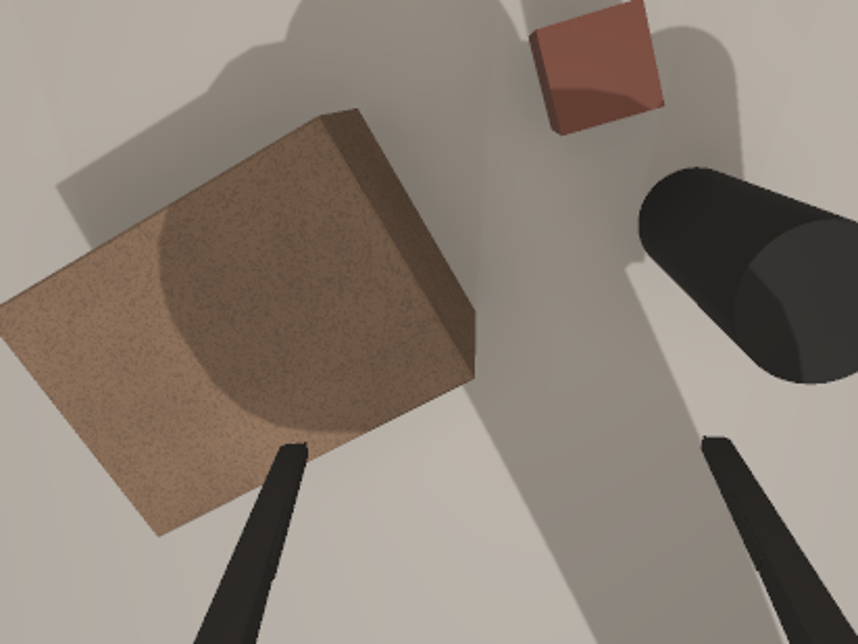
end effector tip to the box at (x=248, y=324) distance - 0.07 metres
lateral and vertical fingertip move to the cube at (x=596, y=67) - Right 0.03 metres / up 0.08 metres
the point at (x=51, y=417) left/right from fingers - Left 0.16 metres
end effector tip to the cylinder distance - 0.07 metres
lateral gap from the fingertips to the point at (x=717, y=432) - Right 0.08 metres
